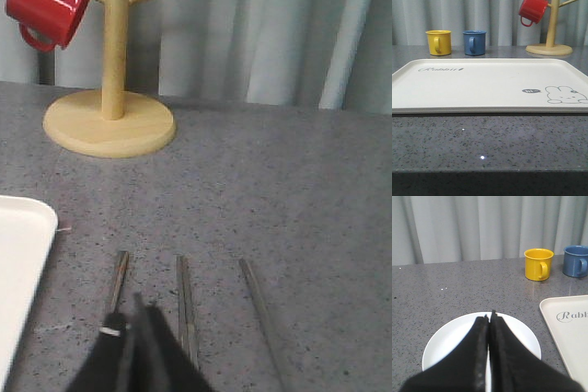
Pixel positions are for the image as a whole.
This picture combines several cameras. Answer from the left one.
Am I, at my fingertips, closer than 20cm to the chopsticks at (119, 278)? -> No
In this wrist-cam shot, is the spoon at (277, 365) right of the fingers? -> Yes
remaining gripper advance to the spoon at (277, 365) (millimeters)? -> Approx. 194mm
